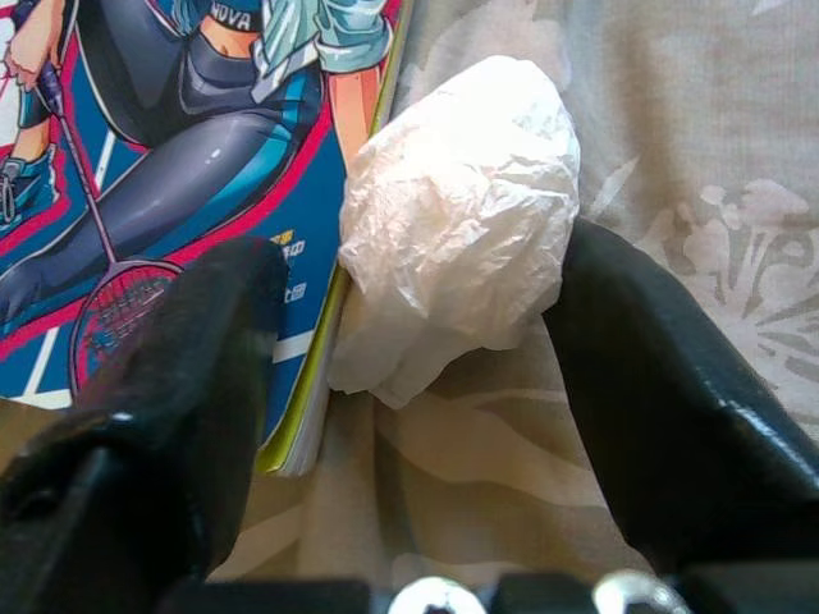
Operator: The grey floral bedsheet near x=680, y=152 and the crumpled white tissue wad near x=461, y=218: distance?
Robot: 0.068m
